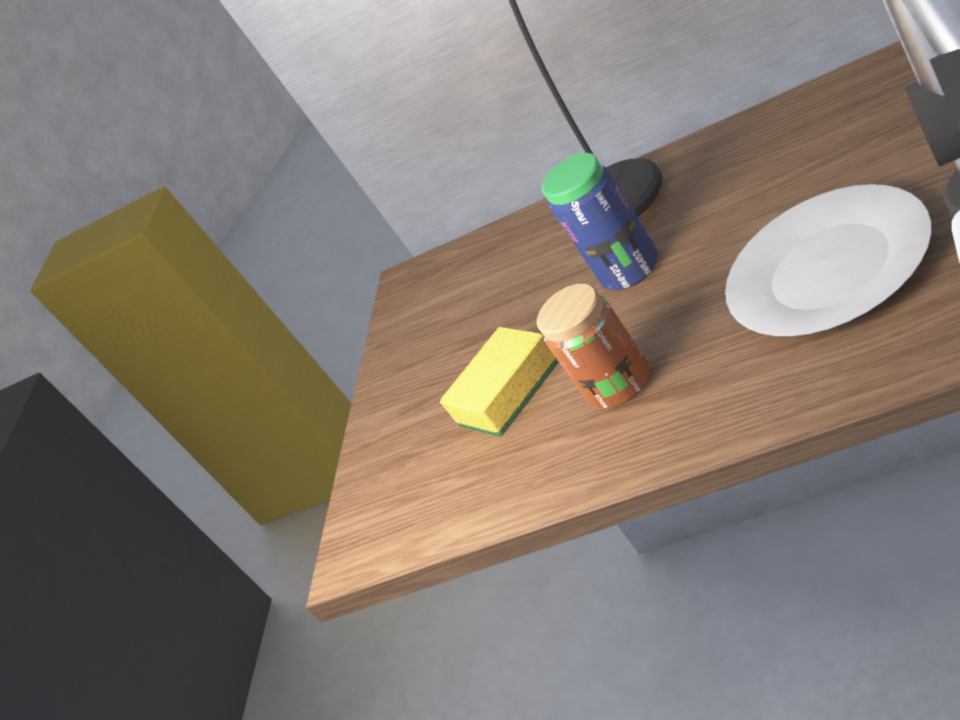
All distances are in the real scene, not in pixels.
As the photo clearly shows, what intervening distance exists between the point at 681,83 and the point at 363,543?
28.10 inches

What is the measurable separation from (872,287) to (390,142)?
76.1cm

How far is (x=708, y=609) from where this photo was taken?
6.957 feet

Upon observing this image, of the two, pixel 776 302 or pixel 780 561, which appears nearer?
pixel 776 302

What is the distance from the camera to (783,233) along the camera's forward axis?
1362 mm

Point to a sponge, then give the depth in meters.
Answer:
(500, 381), 1.391 meters

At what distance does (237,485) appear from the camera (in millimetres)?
2866

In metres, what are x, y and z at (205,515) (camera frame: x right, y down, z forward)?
(-0.616, 0.349, 3.100)

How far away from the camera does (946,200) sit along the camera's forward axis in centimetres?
123.0

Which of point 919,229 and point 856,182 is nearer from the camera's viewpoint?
point 919,229

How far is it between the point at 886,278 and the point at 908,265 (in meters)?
0.022

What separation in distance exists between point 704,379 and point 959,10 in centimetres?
41.0

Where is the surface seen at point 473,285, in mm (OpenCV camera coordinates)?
(-8, -88, 1633)

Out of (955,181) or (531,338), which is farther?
(531,338)

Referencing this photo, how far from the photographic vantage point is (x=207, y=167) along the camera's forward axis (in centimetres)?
413.1

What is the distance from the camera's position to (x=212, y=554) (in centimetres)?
262.1

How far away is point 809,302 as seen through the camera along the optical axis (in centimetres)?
127.9

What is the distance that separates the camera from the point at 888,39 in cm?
164.5
